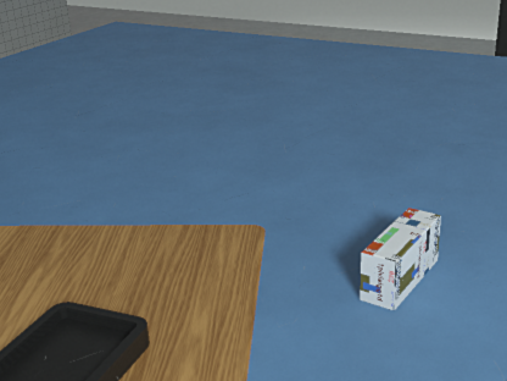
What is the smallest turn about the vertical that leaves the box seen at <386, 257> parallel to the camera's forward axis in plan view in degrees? 36°
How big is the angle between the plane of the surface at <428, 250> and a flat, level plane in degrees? 90°
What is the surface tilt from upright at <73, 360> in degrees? 90°
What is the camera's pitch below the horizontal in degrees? 25°
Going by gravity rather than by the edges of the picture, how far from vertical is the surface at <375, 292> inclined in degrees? 0°
